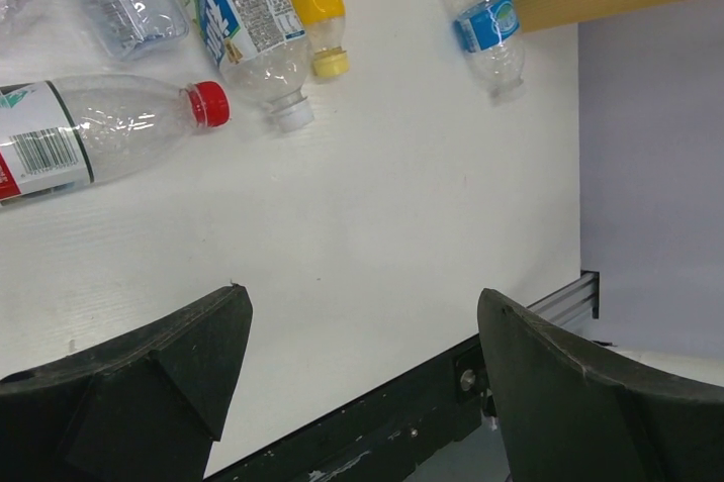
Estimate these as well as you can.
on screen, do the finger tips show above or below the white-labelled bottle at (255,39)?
In the picture, the finger tips are below the white-labelled bottle at (255,39).
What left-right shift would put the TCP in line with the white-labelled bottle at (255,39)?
About 8.2cm to the left, I think.
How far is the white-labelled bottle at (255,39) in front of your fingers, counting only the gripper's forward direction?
22.3cm ahead.
